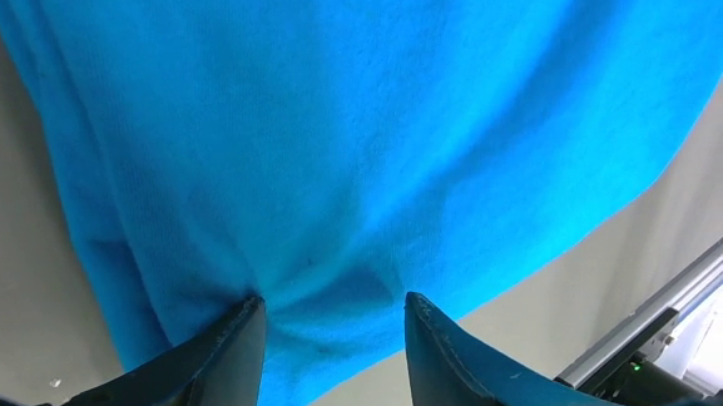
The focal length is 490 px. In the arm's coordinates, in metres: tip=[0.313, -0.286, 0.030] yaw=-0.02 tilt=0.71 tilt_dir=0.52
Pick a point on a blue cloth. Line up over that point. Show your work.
Blue cloth: at (331, 128)
Going straight down, the gripper lands at: (324, 300)
Error right in the image ≈ 0.004 m
Error up in the image ≈ 0.053 m
Image right, in the arm's axes = (cos(yaw), sin(yaw)) = (cos(-0.02), sin(-0.02)) = (1.000, -0.020)
Image up, in the arm's axes = (-sin(yaw), cos(yaw)) = (0.020, 1.000)
Move = error right × image right + error up × image up = 0.004 × (1.000, -0.020) + 0.053 × (0.020, 1.000) = (0.005, 0.053) m
Target = tip + move = (0.313, -0.286) + (0.005, 0.053) = (0.318, -0.233) m
Length of the move = √(0.005² + 0.053²) = 0.053 m
Lined up to begin with (within 0.02 m)? 0.053 ≥ 0.02, so no
